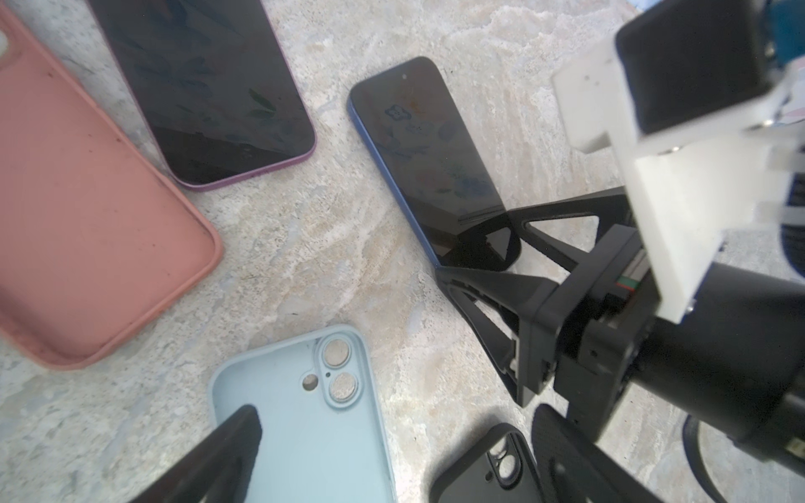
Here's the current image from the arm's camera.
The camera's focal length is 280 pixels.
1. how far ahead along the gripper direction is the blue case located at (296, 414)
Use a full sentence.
The remaining forward travel before the fingers are even with the blue case located at (296, 414) is 35 millimetres.
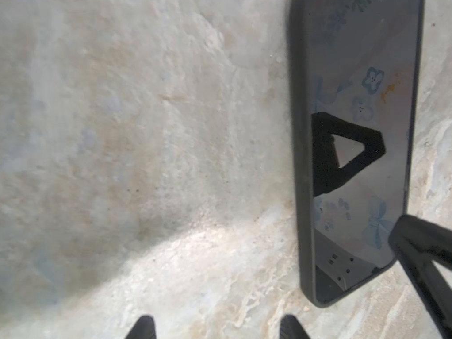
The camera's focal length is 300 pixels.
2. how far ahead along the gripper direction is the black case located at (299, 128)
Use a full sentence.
The remaining forward travel before the fingers are even with the black case is 62 millimetres.
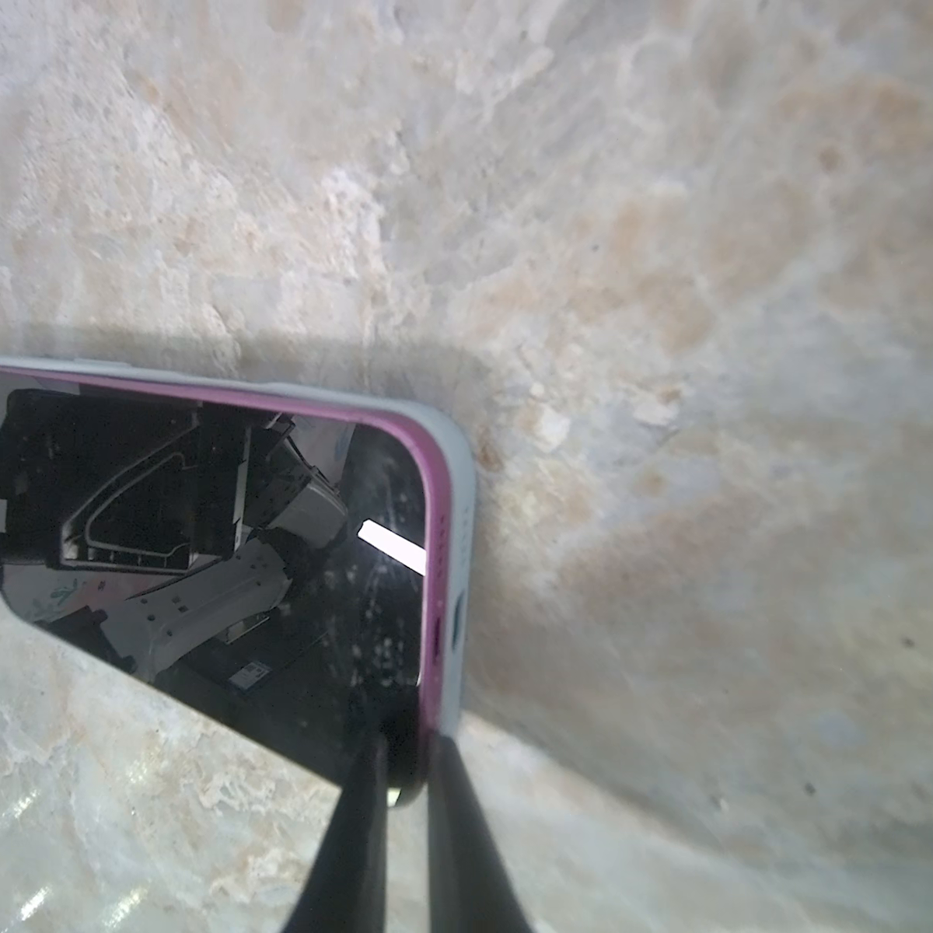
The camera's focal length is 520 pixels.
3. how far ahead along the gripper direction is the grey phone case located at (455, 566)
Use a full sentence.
The remaining forward travel before the fingers are even with the grey phone case located at (455, 566) is 14 millimetres.
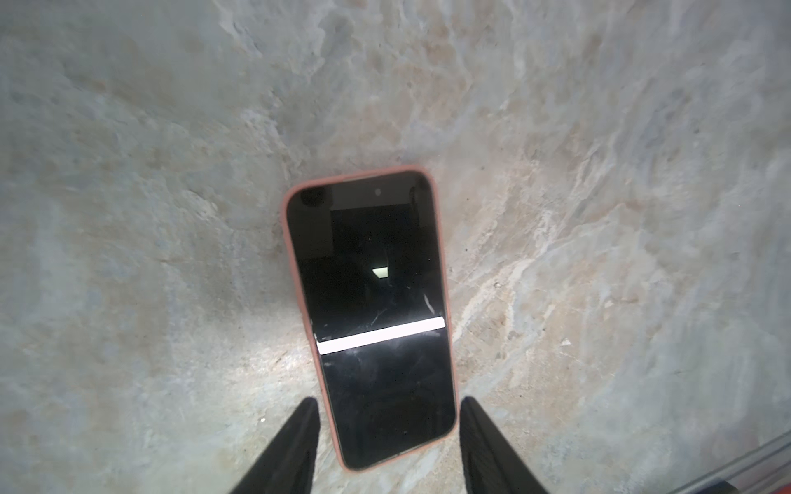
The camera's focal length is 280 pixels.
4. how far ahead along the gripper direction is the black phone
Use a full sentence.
The remaining forward travel before the fingers are even with the black phone is 52 millimetres.
